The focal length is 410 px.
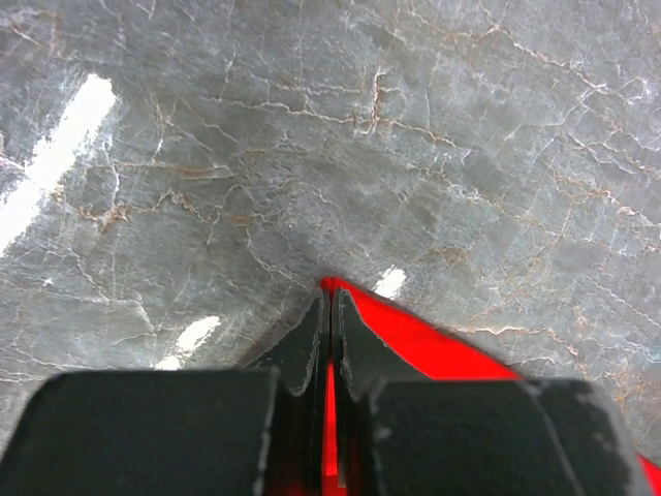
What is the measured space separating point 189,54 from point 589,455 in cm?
12.5

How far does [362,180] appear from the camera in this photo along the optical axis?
0.480 feet

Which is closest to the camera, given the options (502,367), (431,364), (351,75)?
(351,75)

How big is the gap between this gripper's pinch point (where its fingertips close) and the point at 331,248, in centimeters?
1.9

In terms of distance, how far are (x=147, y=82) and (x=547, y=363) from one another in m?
0.24

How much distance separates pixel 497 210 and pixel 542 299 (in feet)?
0.21

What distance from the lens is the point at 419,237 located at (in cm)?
16.5

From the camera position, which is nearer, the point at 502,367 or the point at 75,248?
the point at 75,248

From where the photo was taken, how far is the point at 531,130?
0.17 meters

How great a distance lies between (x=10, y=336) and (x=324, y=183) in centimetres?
11.0

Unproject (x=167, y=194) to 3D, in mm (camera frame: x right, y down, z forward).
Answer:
(-52, -17, 125)

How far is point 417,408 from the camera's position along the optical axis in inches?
1.25

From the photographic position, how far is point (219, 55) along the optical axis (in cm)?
11.6

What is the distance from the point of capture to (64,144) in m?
0.11

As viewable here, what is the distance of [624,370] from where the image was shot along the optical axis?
10.38 inches

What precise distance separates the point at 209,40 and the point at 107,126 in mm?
37

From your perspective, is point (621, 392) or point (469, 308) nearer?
point (469, 308)

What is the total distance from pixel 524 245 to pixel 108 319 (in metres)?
0.17

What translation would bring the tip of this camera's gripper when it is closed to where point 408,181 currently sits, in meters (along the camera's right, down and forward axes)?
(0.029, -0.044, 0.004)

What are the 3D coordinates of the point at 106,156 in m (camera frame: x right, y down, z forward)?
(-0.066, -0.027, 0.115)

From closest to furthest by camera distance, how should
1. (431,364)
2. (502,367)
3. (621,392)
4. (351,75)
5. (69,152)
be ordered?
(69,152) < (351,75) < (431,364) < (502,367) < (621,392)

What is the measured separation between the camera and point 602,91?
0.17 meters

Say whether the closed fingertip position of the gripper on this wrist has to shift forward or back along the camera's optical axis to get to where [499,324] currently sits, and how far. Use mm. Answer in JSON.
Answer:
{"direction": "forward", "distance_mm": 53}

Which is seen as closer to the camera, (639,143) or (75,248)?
(75,248)

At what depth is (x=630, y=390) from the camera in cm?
27.7

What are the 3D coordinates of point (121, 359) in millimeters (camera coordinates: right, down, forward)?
(-74, 38, 138)

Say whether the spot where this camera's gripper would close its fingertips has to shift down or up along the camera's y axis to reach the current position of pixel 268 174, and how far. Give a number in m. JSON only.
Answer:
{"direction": "up", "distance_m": 0.043}
